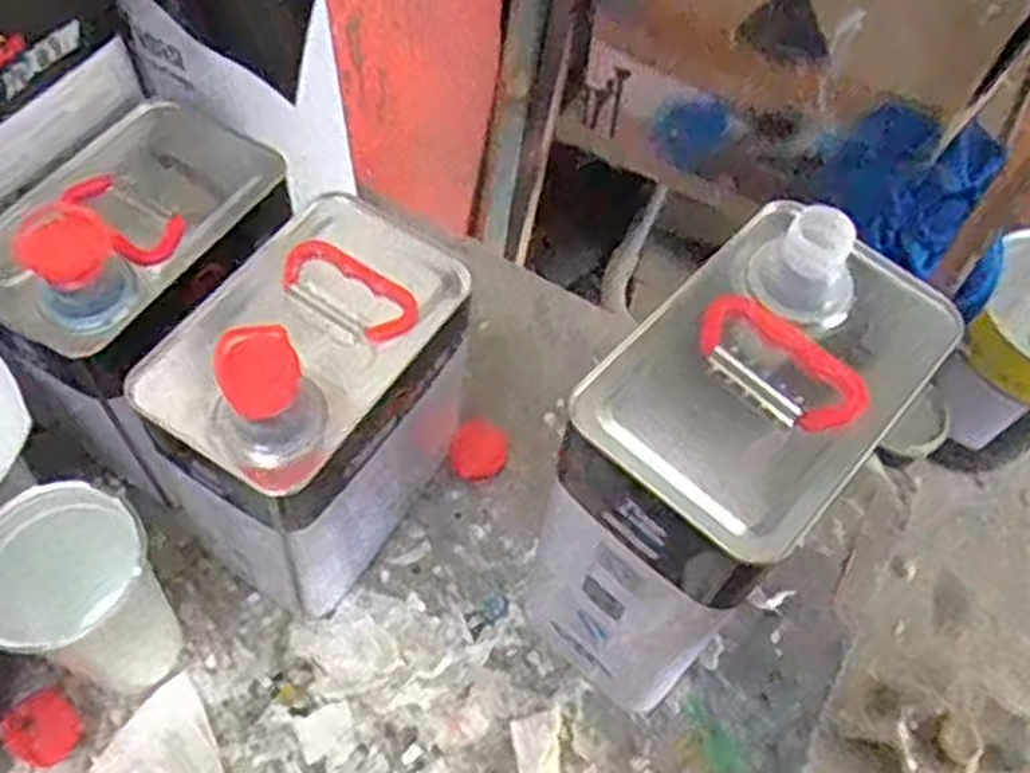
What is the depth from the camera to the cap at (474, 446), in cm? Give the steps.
Opposite edges: (478, 418), (478, 481)
True size across the line of sight ≈ 4.3 cm
Apparent size = 481 - 418 = 63 px
Focal length ≈ 930 px
Distance = focal length × true size / apparent size = 930 × 4.3 / 63 = 63.5 cm
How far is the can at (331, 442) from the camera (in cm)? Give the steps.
Opposite edges: (467, 266), (197, 536)
True size across the line of sight ≈ 21.8 cm
Apparent size = √((467 - 197)² + (536 - 266)²) = 382 px
Distance = focal length × true size / apparent size = 930 × 21.8 / 382 = 53.1 cm
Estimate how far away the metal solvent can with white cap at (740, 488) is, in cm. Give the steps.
Opposite edges: (889, 259), (549, 644)
True size across the line of sight ≈ 27.5 cm
Apparent size = √((889 - 549)² + (644 - 259)²) = 514 px
Distance = focal length × true size / apparent size = 930 × 27.5 / 514 = 49.8 cm
